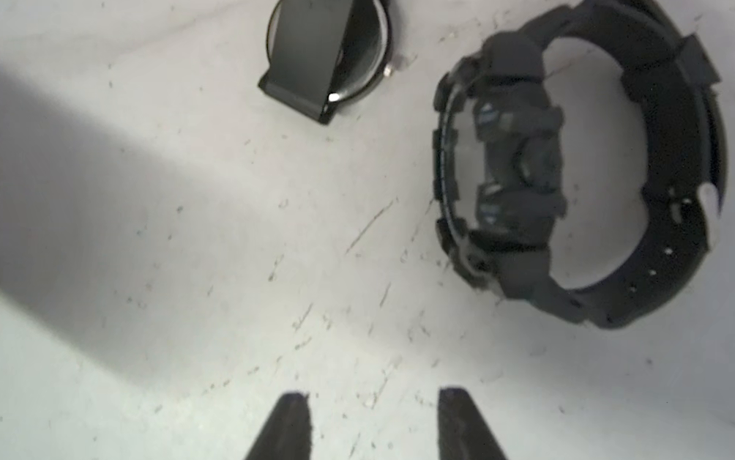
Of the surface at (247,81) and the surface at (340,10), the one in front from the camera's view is the surface at (340,10).
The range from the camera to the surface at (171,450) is 0.170 metres.
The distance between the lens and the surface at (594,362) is 0.145 metres.
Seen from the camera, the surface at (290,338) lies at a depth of 0.161 metres.
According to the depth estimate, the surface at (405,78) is 0.150 metres from the camera.
